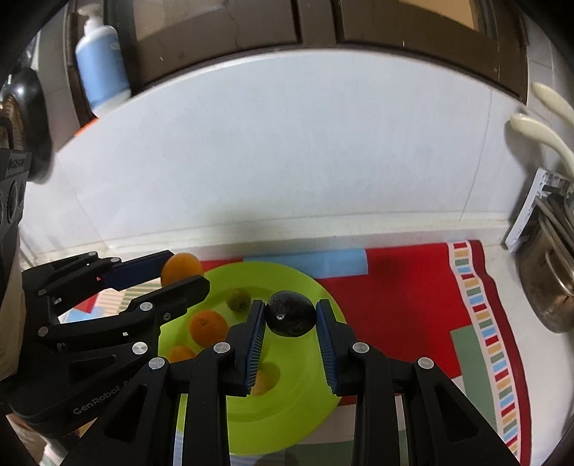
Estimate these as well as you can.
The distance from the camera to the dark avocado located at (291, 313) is 4 inches.
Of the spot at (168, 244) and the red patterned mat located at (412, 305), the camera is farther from the spot at (168, 244).
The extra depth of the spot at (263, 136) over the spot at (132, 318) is 4 inches.
